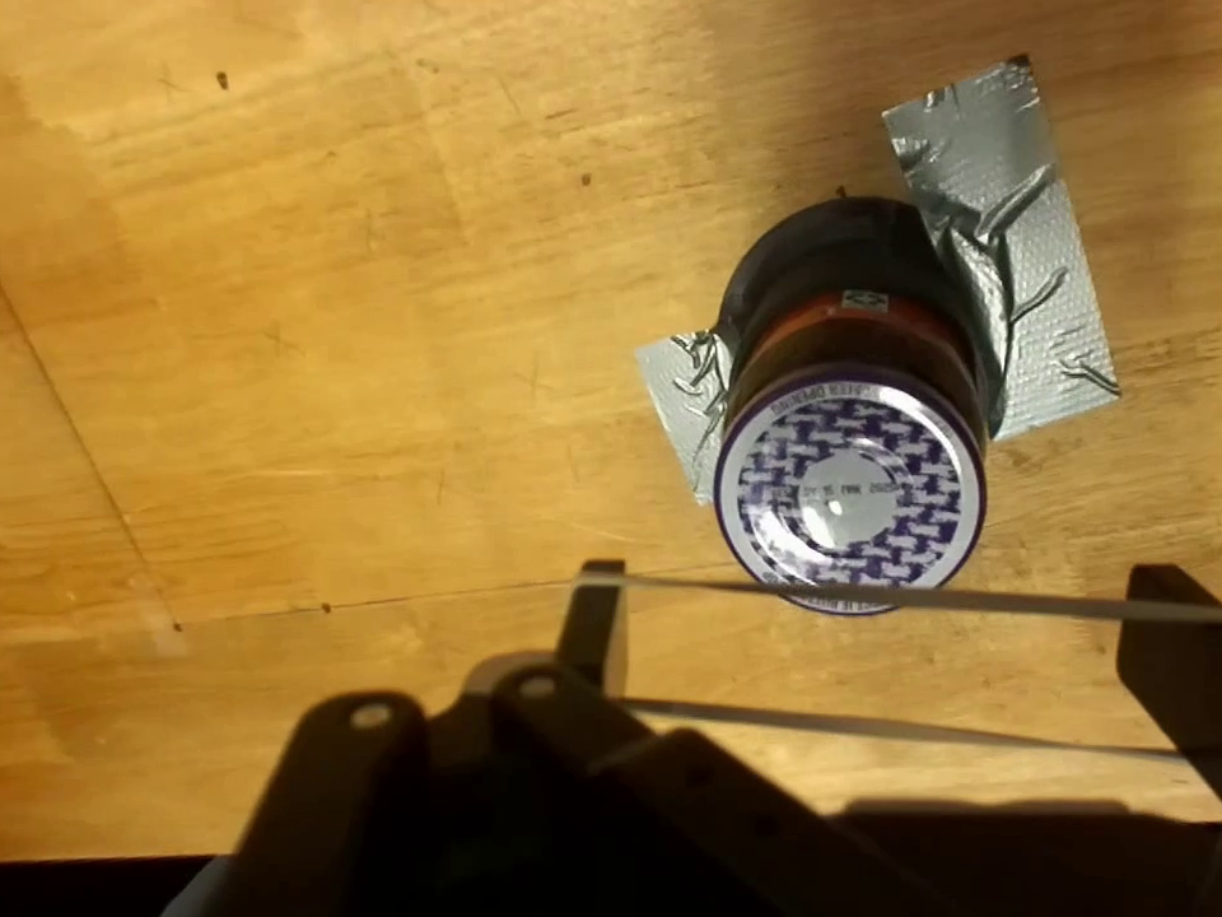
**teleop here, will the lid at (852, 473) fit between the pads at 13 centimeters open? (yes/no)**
yes

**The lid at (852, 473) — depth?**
23.0 centimeters

